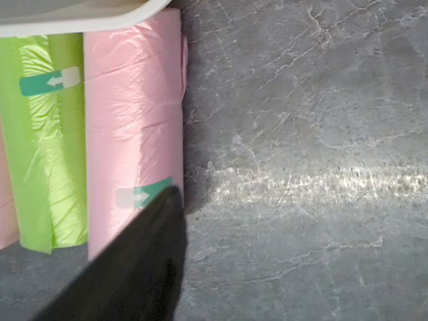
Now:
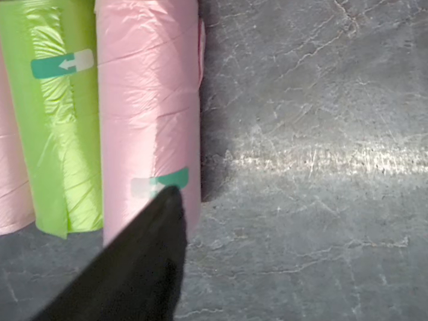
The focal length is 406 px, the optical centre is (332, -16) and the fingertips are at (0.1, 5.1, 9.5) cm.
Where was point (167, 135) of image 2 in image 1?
[151, 146]
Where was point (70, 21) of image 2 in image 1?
[58, 40]
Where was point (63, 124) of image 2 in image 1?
[50, 140]
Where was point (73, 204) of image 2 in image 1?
[58, 219]
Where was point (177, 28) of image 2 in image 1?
[161, 42]
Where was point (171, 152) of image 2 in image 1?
[155, 162]
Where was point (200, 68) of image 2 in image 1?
[183, 82]
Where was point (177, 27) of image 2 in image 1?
[162, 42]
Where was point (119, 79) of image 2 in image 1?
[105, 93]
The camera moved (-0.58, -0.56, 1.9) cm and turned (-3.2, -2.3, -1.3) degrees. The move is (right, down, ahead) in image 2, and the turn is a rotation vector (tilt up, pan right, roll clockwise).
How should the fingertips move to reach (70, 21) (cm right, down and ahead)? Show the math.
Same point in image 1: (58, 40)
Lens distortion: small, but non-square pixels can throw off triangulation
Depth by eye ≈ 21.9 cm
Right of the camera = (x - centre x) * depth / focal length = (70 - 332) * 21.9 / 406 = -14.1 cm
Down from the camera = (y - centre y) * depth / focal length = (21 - (-16)) * 21.9 / 406 = 2.0 cm
From the fingertips = (right, down, depth) - fingertips = (-14.1, 2.0, 21.9) - (0.1, 5.1, 9.5) = (-14.2, -3.1, 12.4) cm
Between the fingers? no
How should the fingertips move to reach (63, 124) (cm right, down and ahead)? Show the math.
Same point in image 1: (50, 140)
Lens distortion: small, but non-square pixels can throw off triangulation
Depth by eye ≈ 21.7 cm
Right of the camera ≈ -14.4 cm
Down from the camera ≈ 7.0 cm
From the fingertips = (right, down, depth) - fingertips = (-14.4, 7.0, 21.7) - (0.1, 5.1, 9.5) = (-14.5, 1.9, 12.2) cm
Between the fingers? no
